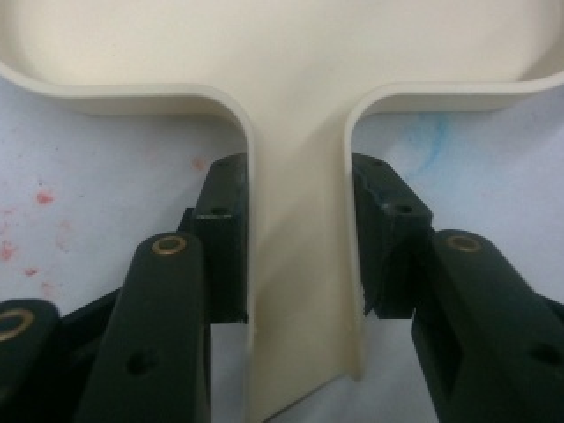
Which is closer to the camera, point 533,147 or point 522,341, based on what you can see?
point 522,341

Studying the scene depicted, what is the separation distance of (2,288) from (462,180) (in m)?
0.136

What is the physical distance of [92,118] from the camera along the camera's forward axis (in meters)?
0.113

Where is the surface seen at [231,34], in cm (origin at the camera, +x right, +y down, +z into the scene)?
(-1.4, -5.0, 10.6)

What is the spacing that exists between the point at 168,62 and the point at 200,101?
0.077ft

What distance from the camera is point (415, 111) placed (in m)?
0.114

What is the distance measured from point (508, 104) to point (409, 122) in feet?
0.085

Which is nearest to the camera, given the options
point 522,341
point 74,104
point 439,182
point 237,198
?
point 522,341

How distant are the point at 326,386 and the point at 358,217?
0.147ft

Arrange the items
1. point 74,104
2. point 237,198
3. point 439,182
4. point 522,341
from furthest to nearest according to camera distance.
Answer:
point 439,182
point 74,104
point 237,198
point 522,341

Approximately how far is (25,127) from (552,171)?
0.518ft

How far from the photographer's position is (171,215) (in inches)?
4.33

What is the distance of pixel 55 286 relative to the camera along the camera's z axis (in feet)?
0.349

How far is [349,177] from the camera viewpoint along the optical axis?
0.090m

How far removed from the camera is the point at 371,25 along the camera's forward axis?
0.107 m

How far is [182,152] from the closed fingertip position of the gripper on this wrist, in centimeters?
3.5

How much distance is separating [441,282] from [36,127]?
0.386ft

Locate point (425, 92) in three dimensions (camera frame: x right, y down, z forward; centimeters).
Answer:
(3.3, -2.8, 8.9)

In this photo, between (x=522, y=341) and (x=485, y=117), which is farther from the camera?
(x=485, y=117)

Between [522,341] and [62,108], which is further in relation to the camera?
[62,108]

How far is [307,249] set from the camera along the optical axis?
99mm

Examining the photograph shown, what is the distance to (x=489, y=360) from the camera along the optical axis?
0.154 feet

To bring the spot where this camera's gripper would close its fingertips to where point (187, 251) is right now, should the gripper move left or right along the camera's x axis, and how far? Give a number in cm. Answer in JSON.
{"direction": "left", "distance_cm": 1.8}

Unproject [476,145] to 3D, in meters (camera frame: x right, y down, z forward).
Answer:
(0.058, -0.020, 0.115)

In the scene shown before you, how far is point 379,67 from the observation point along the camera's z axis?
106mm

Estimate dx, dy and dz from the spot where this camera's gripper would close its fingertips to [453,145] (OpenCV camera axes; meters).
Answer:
(0.048, -0.015, 0.007)

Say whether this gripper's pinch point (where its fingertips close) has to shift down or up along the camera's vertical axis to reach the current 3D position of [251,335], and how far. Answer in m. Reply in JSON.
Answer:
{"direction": "down", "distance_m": 0.034}
